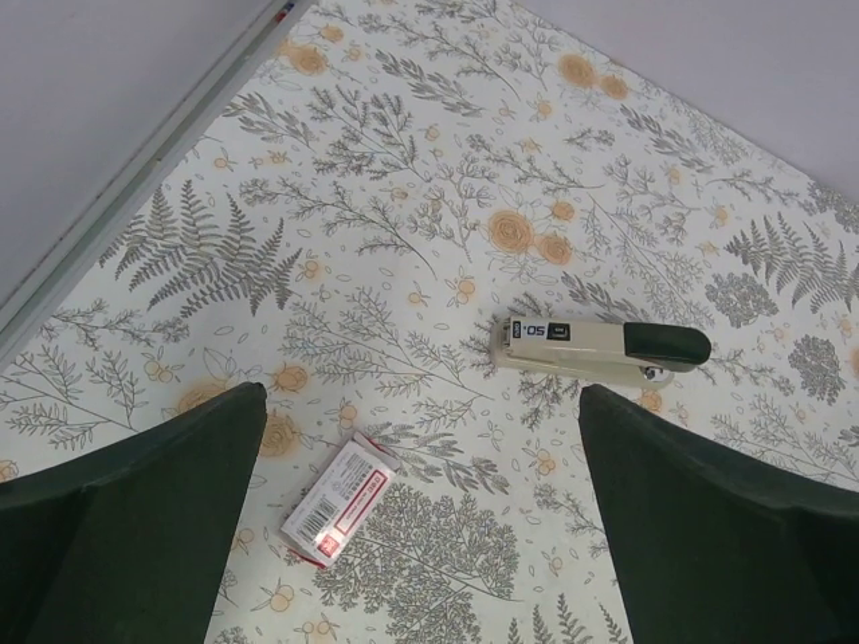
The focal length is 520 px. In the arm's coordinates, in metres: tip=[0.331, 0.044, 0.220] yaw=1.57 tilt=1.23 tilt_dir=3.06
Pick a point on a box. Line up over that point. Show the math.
Box: pixel (340, 499)
Going straight down, the gripper lands at: (352, 460)
Offset right in the picture ≈ -0.006 m
Offset up in the picture ≈ -0.024 m
Picture right, in the arm's axes = (cos(yaw), sin(yaw)) = (cos(1.57), sin(1.57)) = (0.001, 1.000)
Picture up, in the arm's axes = (-sin(yaw), cos(yaw)) = (-1.000, 0.001)
Move = offset right · picture right + offset up · picture up = -0.006 · (0.001, 1.000) + (-0.024) · (-1.000, 0.001) = (0.024, -0.006) m
Goal = tip + move = (0.331, 0.044) + (0.024, -0.006) = (0.355, 0.038) m
Distance to move = √(0.024² + (-0.006)²) = 0.025 m
Already lined up (within 0.02 m)? 0.025 ≥ 0.02, so no
